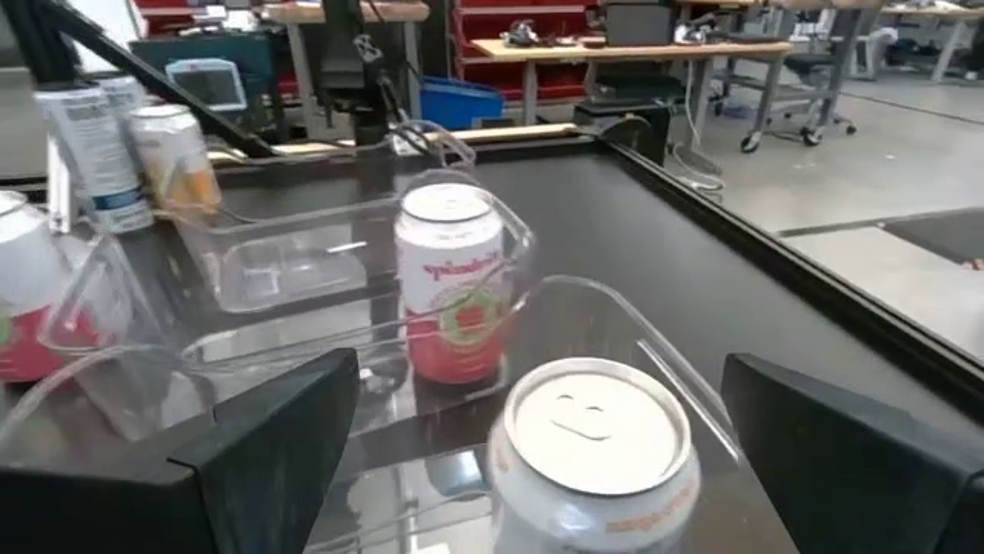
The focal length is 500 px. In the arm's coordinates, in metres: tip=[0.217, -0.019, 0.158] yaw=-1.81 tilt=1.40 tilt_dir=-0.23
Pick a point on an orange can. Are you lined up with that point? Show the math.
Orange can: at (592, 439)
Going straight down, the gripper lands at: (543, 488)
Error right in the image: about 0.016 m
Error up in the image: about 0.015 m
Image right, in the arm's axes = (cos(yaw), sin(yaw)) = (cos(-1.81), sin(-1.81)) = (-0.237, -0.972)
Image up, in the arm's axes = (-sin(yaw), cos(yaw)) = (0.972, -0.237)
Move = error right * image right + error up * image up = 0.016 * (-0.237, -0.972) + 0.015 * (0.972, -0.237) = (0.011, -0.019) m
Goal = tip + move = (0.217, -0.019) + (0.011, -0.019) = (0.228, -0.038) m
Length of the move = sqrt(0.011^2 + (-0.019)^2) = 0.022 m
Lined up (within 0.02 m)? 0.022 >= 0.02, so no
